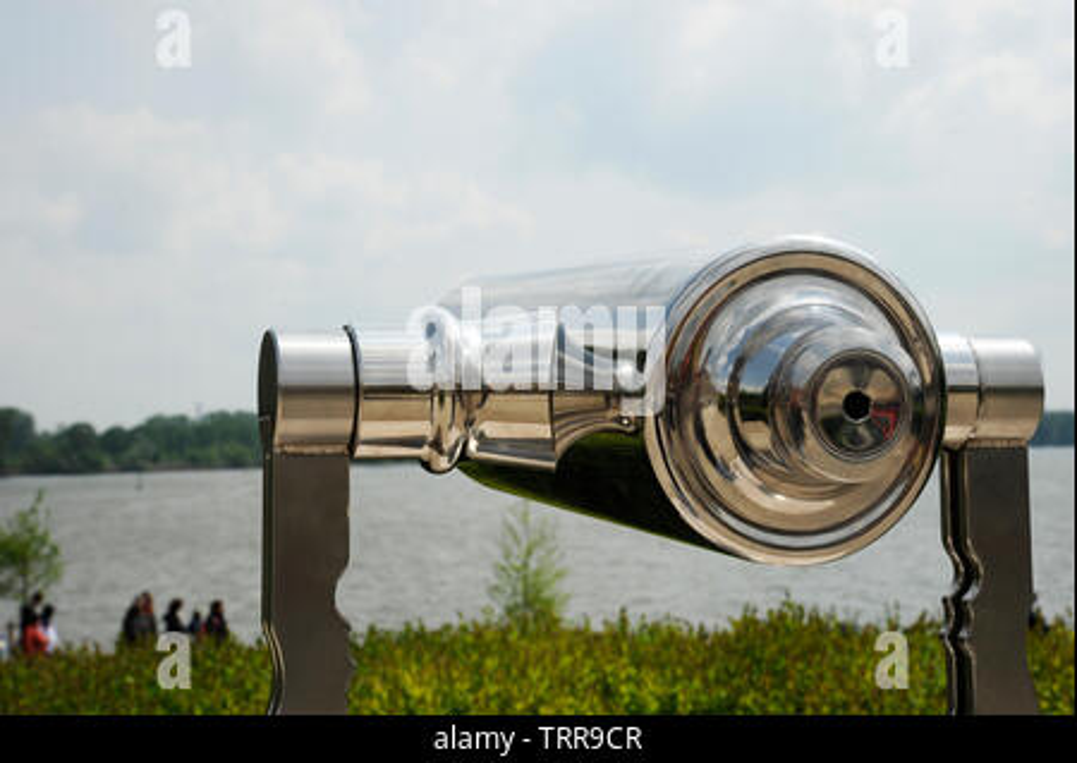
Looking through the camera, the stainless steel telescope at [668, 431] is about 913 mm away.
